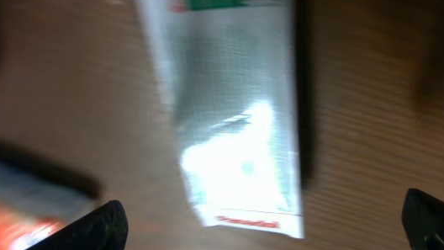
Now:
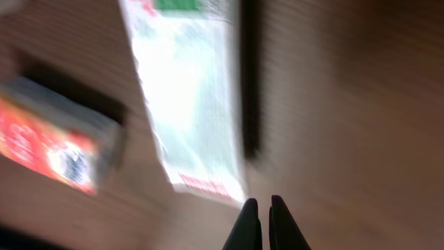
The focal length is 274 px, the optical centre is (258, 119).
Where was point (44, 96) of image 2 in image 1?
[10, 180]
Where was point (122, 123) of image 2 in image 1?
[97, 198]
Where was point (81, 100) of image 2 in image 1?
[52, 178]
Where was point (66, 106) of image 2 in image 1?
[36, 188]
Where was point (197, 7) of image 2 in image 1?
moved
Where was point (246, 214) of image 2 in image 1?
on the gripper
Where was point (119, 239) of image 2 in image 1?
out of view
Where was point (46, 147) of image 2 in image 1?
[12, 237]
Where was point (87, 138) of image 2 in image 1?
[59, 223]
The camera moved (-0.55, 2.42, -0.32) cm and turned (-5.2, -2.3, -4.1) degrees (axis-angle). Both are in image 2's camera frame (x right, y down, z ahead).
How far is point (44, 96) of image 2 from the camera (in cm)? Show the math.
In image 1: (10, 180)
Lens distortion: small
With the camera's turn undone = (10, 180) rotated by (5.2, 2.3, 4.1) degrees = (30, 136)
Shift in y = 136 - 96 = 40 px
Pixels from centre = 136 - 119 = 17 px
Depth = (focal length * move down - pixels from centre * move ahead) / shift = (274 * 2.42 - 17 * (-0.32)) / 40 = (663.08 - (-5.44)) / 40 = 668.52 / 40 = 16.7 cm
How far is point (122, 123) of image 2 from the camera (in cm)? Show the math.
In image 1: (97, 198)
Lens distortion: small
With the camera's turn undone = (97, 198) rotated by (5.2, 2.3, 4.1) degrees = (110, 160)
Shift in y = 160 - 123 = 37 px
Pixels from centre = 160 - 119 = 41 px
Depth = (focal length * move down - pixels from centre * move ahead) / shift = (274 * 2.42 - 41 * (-0.32)) / 37 = (663.08 - (-13.12)) / 37 = 676.2 / 37 = 18.3 cm
